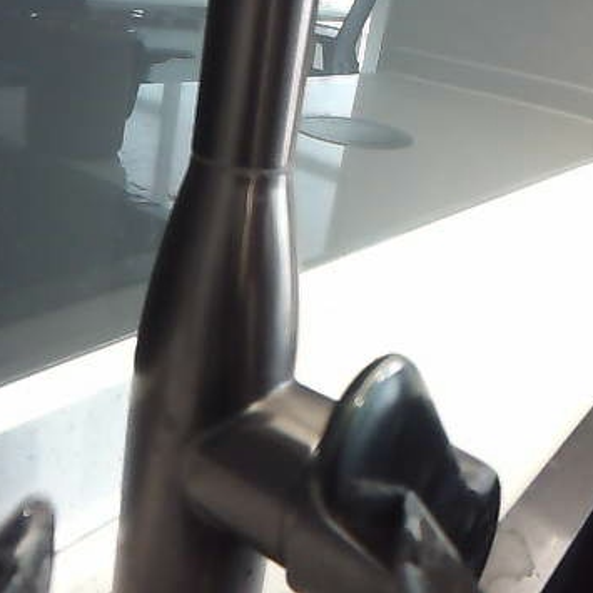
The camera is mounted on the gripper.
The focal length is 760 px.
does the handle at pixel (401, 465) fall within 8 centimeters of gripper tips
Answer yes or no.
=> Yes
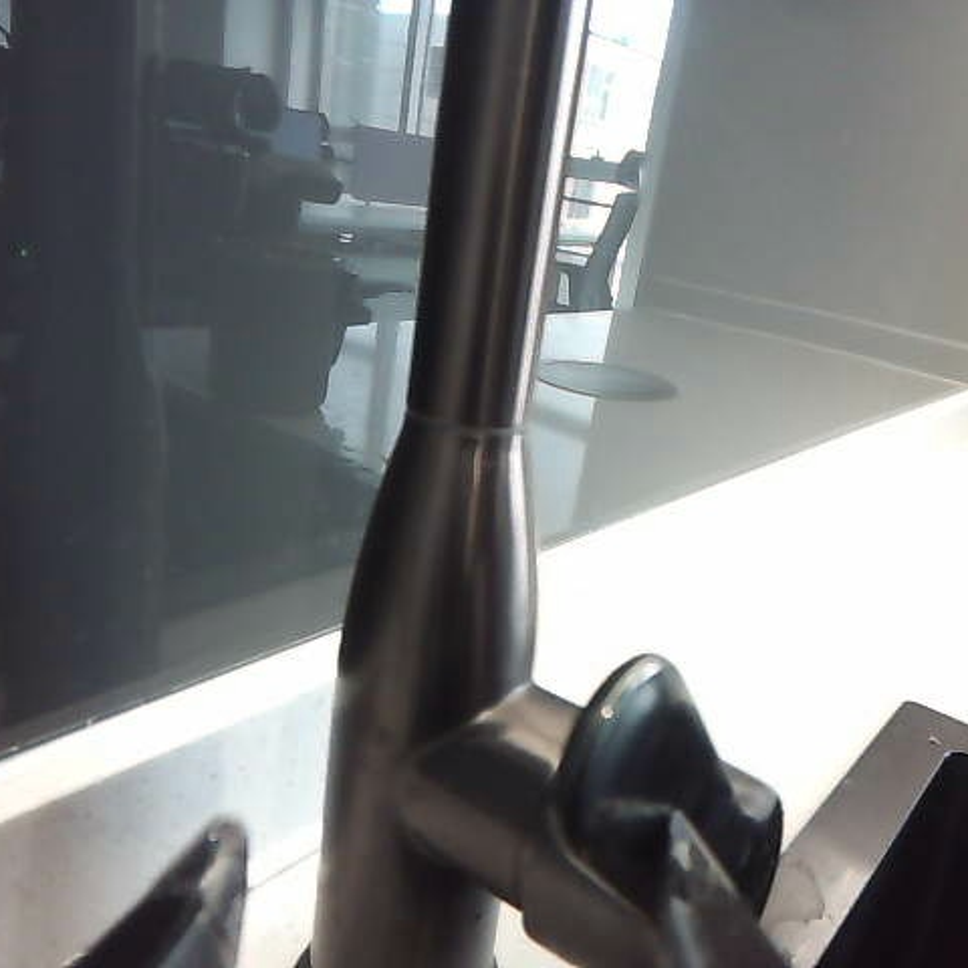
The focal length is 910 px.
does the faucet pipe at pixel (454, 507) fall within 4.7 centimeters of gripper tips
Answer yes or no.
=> No
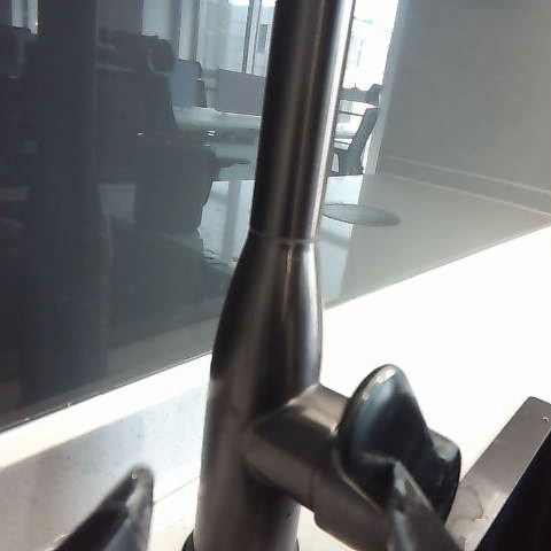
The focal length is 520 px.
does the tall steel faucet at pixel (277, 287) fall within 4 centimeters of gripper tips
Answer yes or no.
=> No
